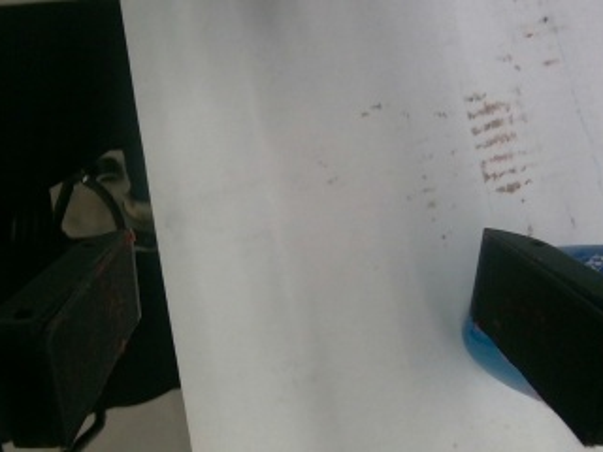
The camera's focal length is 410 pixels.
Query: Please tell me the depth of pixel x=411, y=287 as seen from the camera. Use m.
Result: About 0.292 m from the camera.
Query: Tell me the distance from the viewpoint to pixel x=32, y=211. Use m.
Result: It's 0.406 m away.
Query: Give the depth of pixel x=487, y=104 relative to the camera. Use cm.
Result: It's roughly 30.3 cm from the lens.
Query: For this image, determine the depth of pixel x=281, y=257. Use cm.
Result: Roughly 29.2 cm.
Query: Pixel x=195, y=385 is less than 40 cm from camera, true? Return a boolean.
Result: True
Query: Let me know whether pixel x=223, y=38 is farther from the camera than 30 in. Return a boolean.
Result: False
